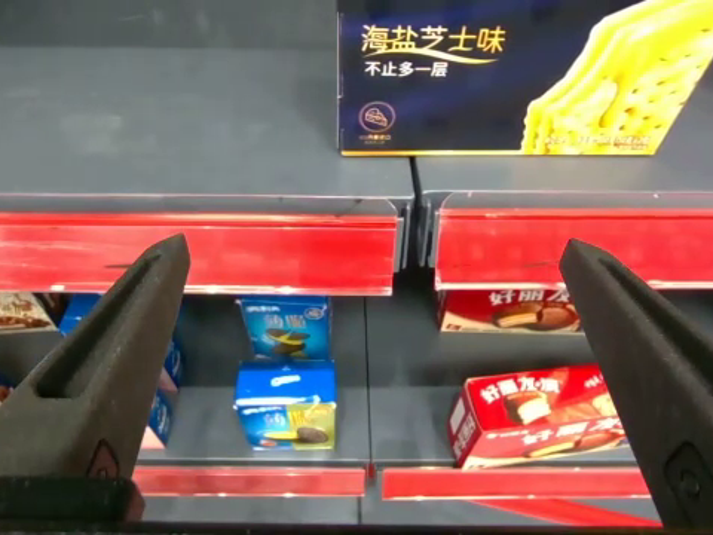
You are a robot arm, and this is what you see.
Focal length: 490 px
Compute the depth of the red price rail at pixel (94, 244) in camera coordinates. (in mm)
228mm.
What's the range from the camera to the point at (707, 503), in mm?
74mm.
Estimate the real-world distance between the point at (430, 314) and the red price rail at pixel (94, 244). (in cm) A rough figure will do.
49cm.
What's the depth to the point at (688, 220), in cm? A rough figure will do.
23cm.
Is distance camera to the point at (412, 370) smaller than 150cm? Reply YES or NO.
YES.
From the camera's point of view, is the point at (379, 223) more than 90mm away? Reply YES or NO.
YES.
